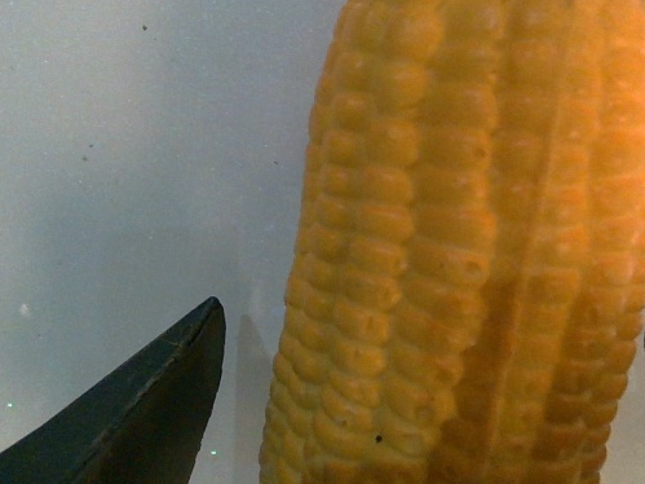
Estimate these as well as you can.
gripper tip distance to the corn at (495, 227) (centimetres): 4.6
